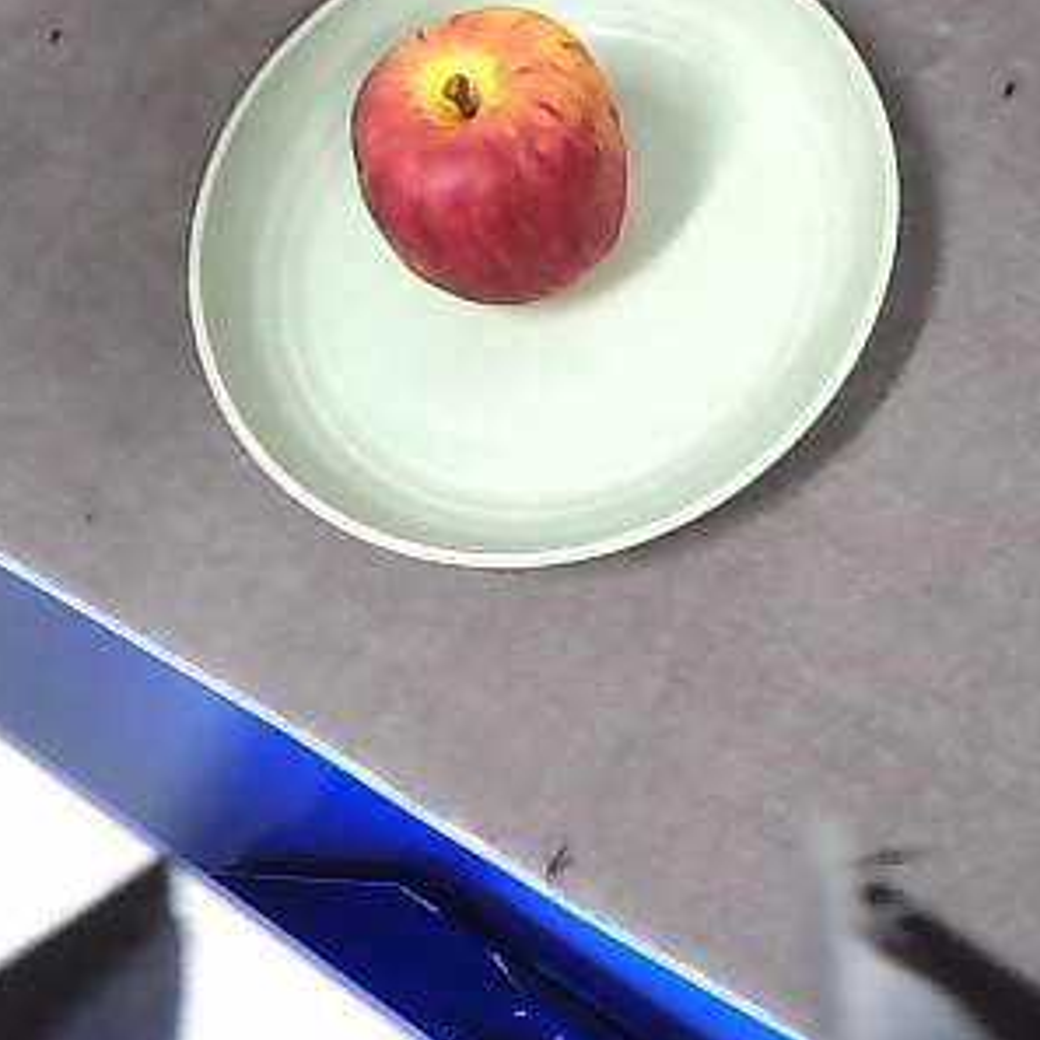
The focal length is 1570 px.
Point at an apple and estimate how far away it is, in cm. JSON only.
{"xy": [495, 152], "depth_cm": 39.3}
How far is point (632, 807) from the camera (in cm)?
41.0
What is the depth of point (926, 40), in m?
0.454
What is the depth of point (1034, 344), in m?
0.422
